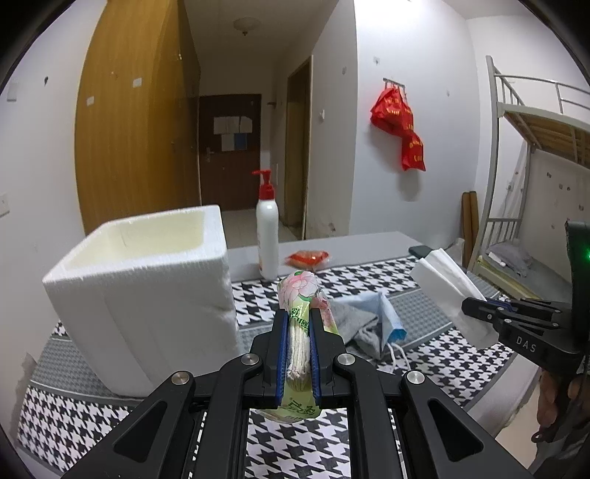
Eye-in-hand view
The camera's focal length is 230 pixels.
### Please determine how far apart the surface at [179, 235] and the surface at [422, 120] are.
Around 1.83 meters.

### Depth estimate for the surface at [436, 195], please.
Around 1.64 meters.

### the depth at the surface at [422, 120]?
Around 1.31 meters.

### Tell me how far it is between the surface at [290, 95] and the surface at [335, 245].
Around 2.61 meters.

### Say the depth of the surface at [290, 95].
Around 2.30 meters.

### Work out how far the surface at [323, 191] is from the surface at [436, 195].
Around 0.99 meters.

